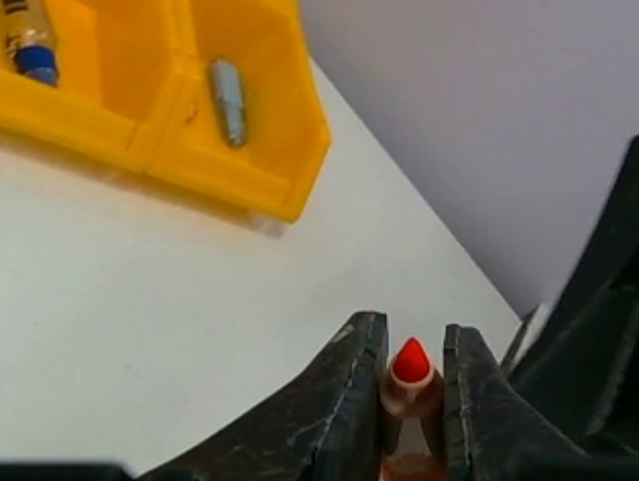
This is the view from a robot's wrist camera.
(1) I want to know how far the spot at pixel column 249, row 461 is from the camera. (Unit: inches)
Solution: 3.3
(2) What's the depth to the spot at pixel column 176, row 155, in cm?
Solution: 51.6
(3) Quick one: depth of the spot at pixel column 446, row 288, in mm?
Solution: 730
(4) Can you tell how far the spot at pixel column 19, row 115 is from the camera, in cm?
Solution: 46.3
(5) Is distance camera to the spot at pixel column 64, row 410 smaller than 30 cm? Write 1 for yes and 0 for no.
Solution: 0
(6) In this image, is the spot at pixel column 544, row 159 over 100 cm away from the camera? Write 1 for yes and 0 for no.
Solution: 0
